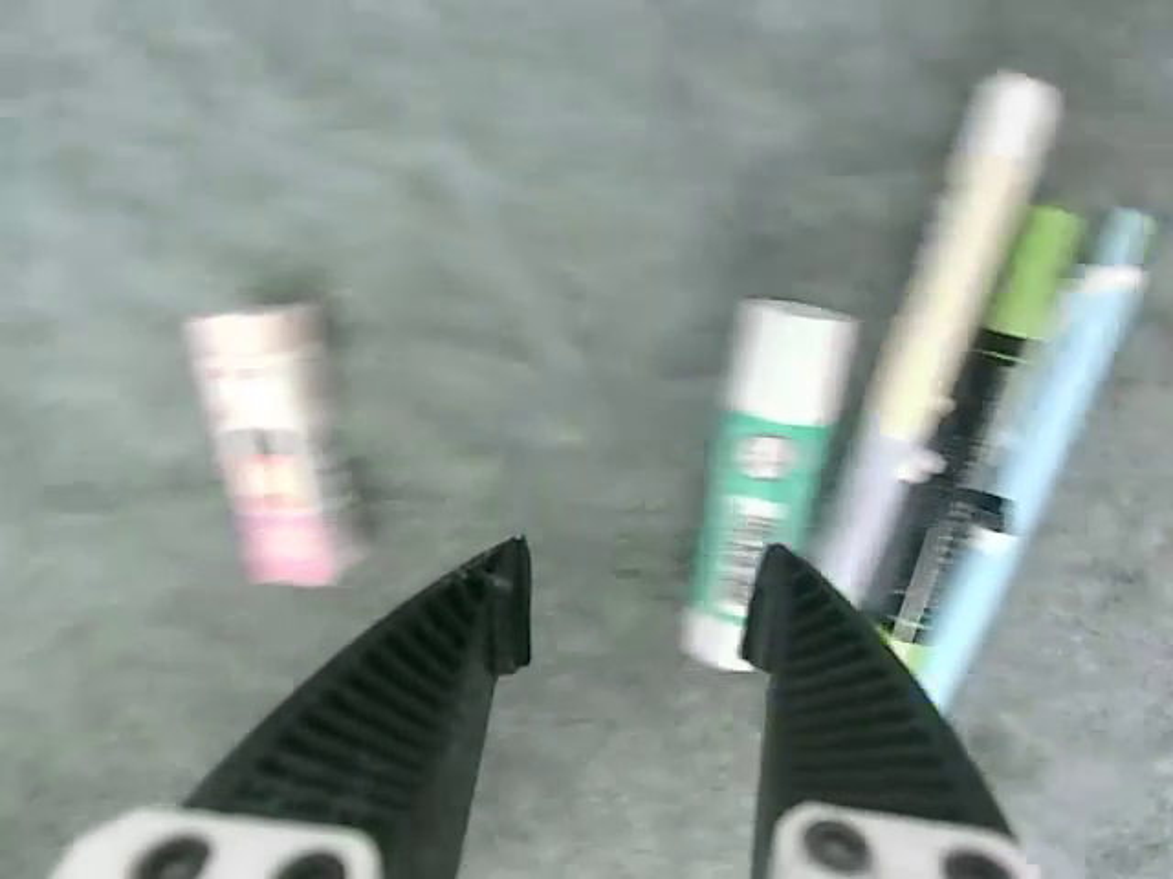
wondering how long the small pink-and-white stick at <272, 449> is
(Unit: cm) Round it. roughly 6 cm
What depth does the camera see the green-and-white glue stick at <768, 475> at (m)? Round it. roughly 0.18 m
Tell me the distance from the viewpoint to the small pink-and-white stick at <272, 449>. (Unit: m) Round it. roughly 0.17 m
